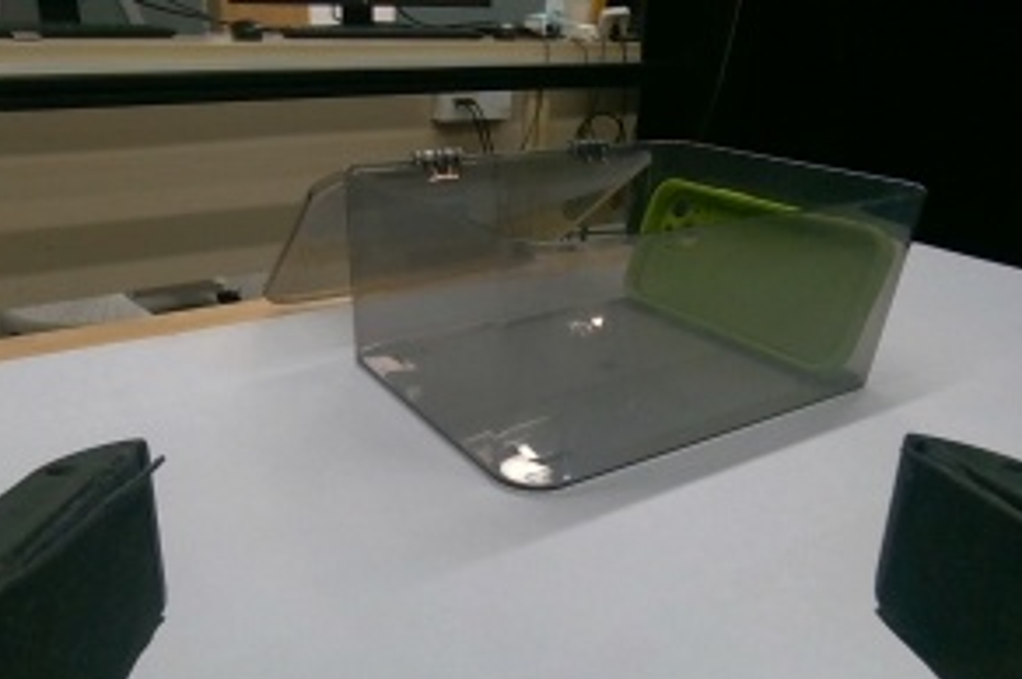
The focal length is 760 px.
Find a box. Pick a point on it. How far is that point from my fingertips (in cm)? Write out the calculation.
Where the fingertips would meet: pixel (503, 470), depth ~ 11.4 cm
Box: pixel (621, 295), depth ~ 27.1 cm
Forward = object depth - fingertip depth = 27.1 - 11.4 = 15.7 cm
Right of the fingertips ~ 5.6 cm
Down from the fingertips ~ -5.2 cm
Straight-line distance = sqrt(forward**2 + right**2 + down**2) = sqrt(15.7**2 + 5.6**2 + (-5.2)**2) = 17.5 cm
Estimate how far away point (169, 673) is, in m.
0.21
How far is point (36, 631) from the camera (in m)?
0.07
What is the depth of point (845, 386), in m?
0.37
